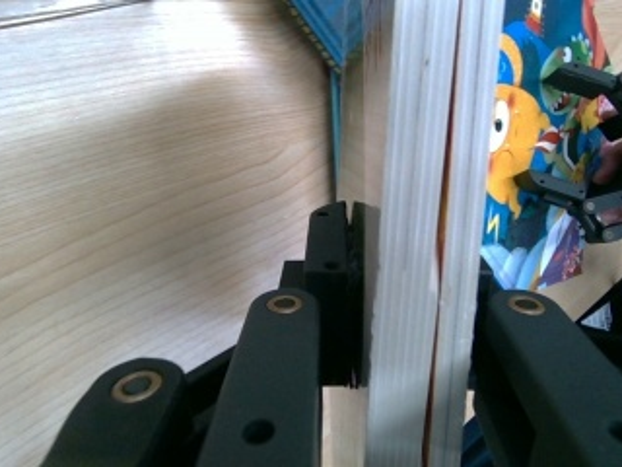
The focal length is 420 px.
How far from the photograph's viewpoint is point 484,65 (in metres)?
0.06

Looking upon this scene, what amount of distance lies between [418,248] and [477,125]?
2.1cm

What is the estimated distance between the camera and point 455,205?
0.213 ft

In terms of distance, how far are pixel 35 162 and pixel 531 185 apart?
28.4 cm

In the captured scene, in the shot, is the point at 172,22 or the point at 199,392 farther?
the point at 172,22

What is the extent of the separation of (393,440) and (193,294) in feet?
0.53

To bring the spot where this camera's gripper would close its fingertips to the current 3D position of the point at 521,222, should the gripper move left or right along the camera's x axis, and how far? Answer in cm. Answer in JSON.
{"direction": "right", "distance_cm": 13.7}

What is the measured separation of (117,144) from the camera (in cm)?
19.0

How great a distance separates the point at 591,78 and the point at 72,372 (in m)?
0.35

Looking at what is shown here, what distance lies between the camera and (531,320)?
0.07 meters

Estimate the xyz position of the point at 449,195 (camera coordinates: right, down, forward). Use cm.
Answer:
(2.2, -0.6, 6.4)

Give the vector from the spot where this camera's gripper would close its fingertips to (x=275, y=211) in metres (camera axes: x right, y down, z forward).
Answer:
(-0.036, -0.014, 0.120)

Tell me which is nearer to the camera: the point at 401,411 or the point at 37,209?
the point at 401,411

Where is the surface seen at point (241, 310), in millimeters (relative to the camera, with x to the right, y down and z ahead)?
(-36, 41, 228)

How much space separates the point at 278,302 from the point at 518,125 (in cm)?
26.8

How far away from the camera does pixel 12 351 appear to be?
0.18 metres

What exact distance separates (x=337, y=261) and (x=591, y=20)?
0.36m

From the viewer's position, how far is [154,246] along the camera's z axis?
203mm

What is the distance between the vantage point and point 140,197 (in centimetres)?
19.7

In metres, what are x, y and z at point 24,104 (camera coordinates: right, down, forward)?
(-0.113, -0.051, 0.172)

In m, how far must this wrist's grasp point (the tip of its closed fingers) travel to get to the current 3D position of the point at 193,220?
0.12

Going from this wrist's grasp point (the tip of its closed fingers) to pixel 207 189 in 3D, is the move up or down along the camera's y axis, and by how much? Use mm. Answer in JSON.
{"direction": "up", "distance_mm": 24}

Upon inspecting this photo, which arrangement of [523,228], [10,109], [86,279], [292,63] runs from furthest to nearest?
[523,228]
[292,63]
[86,279]
[10,109]

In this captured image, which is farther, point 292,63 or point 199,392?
point 292,63

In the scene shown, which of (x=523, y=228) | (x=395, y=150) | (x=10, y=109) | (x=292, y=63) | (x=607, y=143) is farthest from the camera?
(x=607, y=143)

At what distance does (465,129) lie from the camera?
0.206 ft

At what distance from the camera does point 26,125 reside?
173 mm
